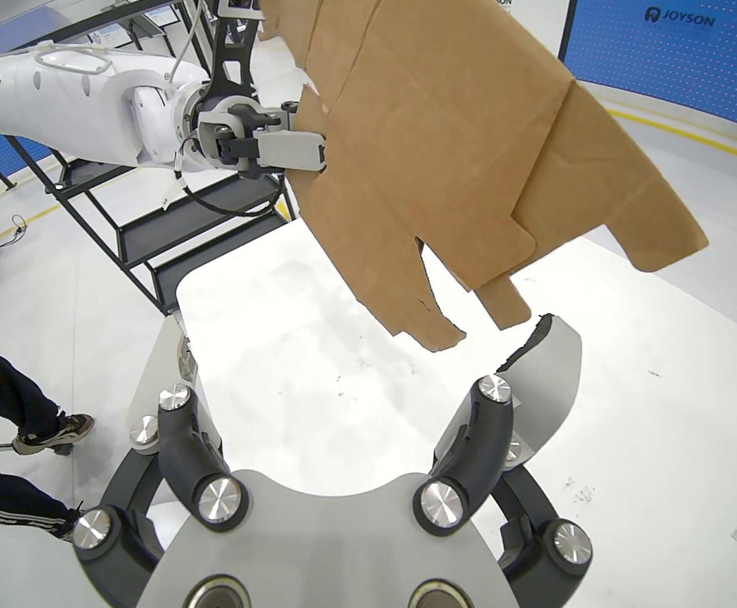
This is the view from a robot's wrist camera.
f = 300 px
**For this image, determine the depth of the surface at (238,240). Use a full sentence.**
The depth of the surface at (238,240) is 59.1 in.

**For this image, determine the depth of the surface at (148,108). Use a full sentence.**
The depth of the surface at (148,108) is 10.3 in.

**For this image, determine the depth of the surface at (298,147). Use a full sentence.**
The depth of the surface at (298,147) is 7.0 in.

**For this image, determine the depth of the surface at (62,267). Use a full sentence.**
The depth of the surface at (62,267) is 63.8 in.

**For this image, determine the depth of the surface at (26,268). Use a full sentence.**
The depth of the surface at (26,268) is 65.6 in.

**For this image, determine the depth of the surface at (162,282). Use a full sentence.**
The depth of the surface at (162,282) is 54.1 in.

